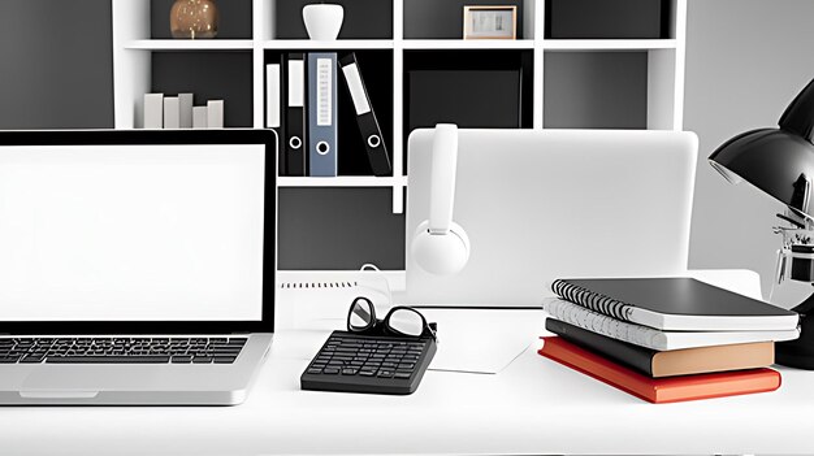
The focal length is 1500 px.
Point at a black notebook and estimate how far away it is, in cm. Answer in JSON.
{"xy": [674, 303], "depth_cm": 146.7}
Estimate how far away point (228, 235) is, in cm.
159.0
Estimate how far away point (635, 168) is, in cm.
180.6
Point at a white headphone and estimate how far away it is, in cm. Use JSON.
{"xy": [440, 225], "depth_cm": 161.7}
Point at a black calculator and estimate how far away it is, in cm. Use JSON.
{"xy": [369, 364], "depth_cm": 145.1}
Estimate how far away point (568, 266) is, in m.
1.834
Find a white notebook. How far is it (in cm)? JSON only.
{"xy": [654, 334], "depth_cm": 140.9}
